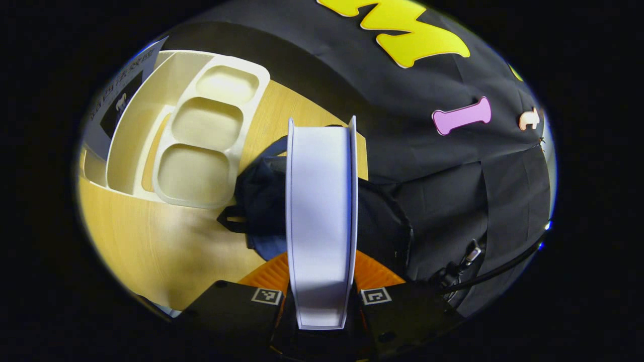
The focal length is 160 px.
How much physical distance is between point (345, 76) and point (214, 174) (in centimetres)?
41.9

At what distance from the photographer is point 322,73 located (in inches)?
13.41

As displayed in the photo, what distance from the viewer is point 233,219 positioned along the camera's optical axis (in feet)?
0.87

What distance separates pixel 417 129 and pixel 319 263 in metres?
0.63

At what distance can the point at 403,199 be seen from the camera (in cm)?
75.3

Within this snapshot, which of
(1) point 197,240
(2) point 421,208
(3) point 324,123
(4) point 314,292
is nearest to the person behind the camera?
(4) point 314,292

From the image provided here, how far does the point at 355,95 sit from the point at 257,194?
42.3 cm

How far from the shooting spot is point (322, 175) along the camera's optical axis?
0.301 ft

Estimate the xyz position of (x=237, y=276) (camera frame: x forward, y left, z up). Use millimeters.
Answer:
(247, 178, -227)

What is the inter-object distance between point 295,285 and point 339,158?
10.0 centimetres

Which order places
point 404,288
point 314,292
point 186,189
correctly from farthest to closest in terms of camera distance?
point 186,189 → point 314,292 → point 404,288

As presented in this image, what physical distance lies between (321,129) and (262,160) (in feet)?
0.73

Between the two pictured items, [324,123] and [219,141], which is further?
[324,123]

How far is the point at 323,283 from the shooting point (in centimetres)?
8.8

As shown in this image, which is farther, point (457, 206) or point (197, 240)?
point (457, 206)

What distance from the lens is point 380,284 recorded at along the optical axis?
7.7cm

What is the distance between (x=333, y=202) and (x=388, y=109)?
509 millimetres

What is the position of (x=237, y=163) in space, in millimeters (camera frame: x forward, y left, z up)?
(177, 105, 27)

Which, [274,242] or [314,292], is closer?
[314,292]

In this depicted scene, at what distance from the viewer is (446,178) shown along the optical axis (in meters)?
0.63

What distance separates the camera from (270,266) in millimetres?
100

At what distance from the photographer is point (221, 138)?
158 mm

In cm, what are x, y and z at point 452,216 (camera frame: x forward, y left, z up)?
(62.2, -70.2, -20.9)
